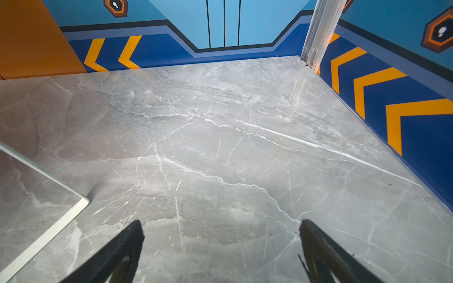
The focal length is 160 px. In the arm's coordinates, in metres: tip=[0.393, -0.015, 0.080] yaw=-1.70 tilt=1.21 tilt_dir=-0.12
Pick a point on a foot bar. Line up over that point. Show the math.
Foot bar: pixel (49, 232)
Where the gripper would land: (224, 252)
Gap right in the image: about -0.175 m
Gap up in the image: about 0.015 m
Image right, in the arm's axes = (cos(yaw), sin(yaw)) = (cos(-1.70), sin(-1.70)) = (-0.129, -0.992)
Image up, in the arm's axes = (-sin(yaw), cos(yaw)) = (0.992, -0.129)
Move = gap right * image right + gap up * image up = -0.175 * (-0.129, -0.992) + 0.015 * (0.992, -0.129) = (0.037, 0.172) m
Goal = tip + move = (0.393, -0.015) + (0.037, 0.172) = (0.430, 0.157) m
Length of the move = sqrt(0.037^2 + 0.172^2) = 0.176 m
Lined up to begin with (within 0.02 m)? 0.176 >= 0.02, so no
